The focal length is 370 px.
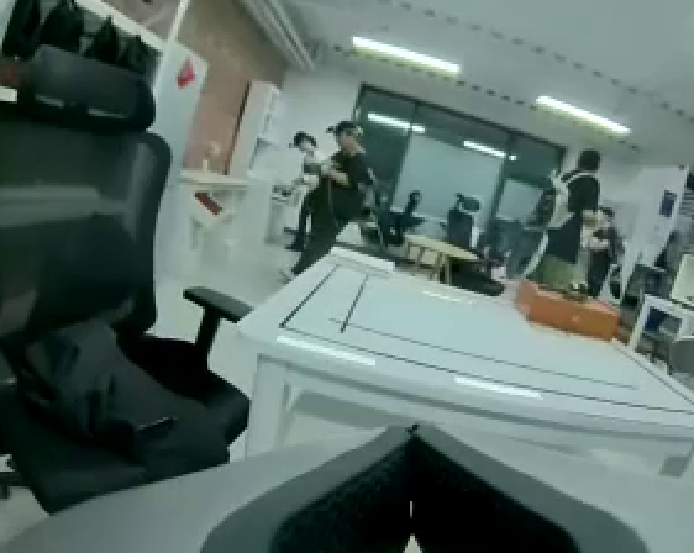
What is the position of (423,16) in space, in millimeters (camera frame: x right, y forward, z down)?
(720, 3241, -2697)

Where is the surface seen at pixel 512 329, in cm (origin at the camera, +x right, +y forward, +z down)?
(35.5, 75.6, 12.2)

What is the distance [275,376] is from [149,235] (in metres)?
0.717

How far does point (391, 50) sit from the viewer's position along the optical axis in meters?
3.725

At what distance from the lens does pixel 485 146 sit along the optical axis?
445.9 centimetres

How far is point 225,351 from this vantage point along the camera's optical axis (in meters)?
1.965

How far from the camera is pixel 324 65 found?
4672 mm

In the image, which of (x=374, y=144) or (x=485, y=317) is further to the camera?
(x=374, y=144)

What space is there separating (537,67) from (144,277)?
14.201 feet

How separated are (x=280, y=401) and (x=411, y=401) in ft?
0.588

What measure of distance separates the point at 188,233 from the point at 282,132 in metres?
2.729

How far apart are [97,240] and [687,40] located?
3.879m

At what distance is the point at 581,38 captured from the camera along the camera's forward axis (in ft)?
8.469

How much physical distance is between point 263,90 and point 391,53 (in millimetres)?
1619

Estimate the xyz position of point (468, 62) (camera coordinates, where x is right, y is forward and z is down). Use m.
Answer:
(1.434, 3.953, -2.636)

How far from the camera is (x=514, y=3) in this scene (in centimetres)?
249.5

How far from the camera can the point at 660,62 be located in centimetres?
232.6

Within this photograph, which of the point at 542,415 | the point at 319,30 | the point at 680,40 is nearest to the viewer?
the point at 542,415

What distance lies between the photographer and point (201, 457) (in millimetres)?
716

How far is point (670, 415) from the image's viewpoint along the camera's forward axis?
445 millimetres

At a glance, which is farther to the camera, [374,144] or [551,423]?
[374,144]

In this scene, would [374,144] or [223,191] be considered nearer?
[223,191]

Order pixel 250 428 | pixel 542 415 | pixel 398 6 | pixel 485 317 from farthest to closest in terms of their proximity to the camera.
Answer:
pixel 398 6
pixel 485 317
pixel 250 428
pixel 542 415
